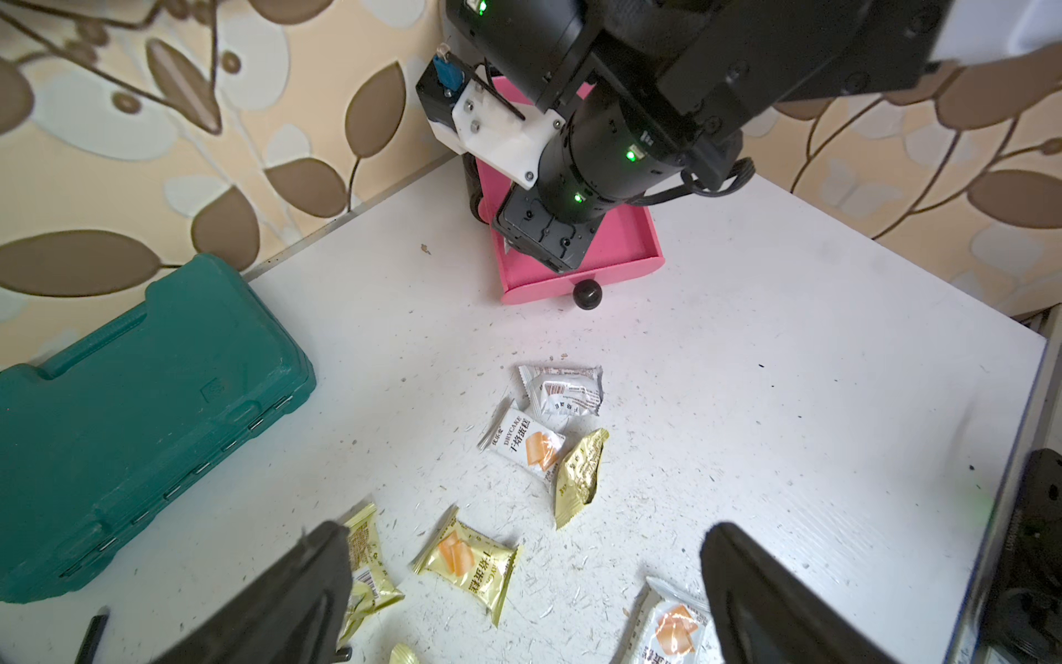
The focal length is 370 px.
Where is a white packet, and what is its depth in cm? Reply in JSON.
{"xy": [669, 637], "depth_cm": 28.4}
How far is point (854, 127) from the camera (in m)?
0.50
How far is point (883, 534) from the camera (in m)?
0.33
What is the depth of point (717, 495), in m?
0.34
